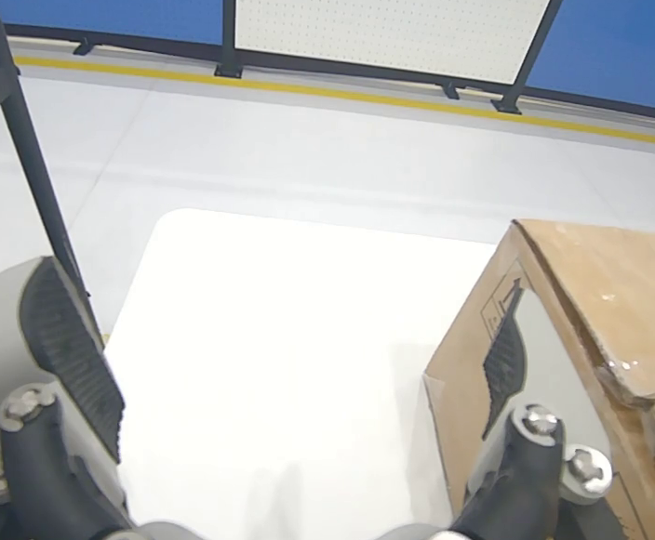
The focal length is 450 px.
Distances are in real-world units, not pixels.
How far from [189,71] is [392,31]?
1014 millimetres

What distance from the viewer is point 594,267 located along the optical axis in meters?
0.227

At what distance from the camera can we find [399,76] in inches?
91.86

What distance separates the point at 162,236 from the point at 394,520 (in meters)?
0.315

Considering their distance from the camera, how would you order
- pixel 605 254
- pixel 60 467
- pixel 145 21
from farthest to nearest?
pixel 145 21 > pixel 605 254 > pixel 60 467

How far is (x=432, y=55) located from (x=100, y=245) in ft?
6.070

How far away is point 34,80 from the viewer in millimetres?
1879

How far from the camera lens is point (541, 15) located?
2.141 metres

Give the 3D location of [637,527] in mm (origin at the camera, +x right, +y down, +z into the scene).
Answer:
(115, 96, 166)

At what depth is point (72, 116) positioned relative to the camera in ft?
5.672

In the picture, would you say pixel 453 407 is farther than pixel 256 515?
Yes

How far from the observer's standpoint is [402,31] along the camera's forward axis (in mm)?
2161

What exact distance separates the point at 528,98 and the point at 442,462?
104.24 inches

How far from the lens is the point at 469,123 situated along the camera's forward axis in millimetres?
2248

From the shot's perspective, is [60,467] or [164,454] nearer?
[60,467]

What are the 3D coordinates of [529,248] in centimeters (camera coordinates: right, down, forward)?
(10.3, -1.1, 23.6)

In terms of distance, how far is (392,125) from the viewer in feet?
6.878

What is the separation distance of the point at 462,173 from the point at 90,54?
1924 millimetres

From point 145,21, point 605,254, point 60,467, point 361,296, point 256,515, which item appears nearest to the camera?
point 60,467

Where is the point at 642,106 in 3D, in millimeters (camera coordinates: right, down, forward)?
(1731, -902, 2515)

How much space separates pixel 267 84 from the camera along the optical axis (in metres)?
2.202

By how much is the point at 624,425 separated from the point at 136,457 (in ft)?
0.878
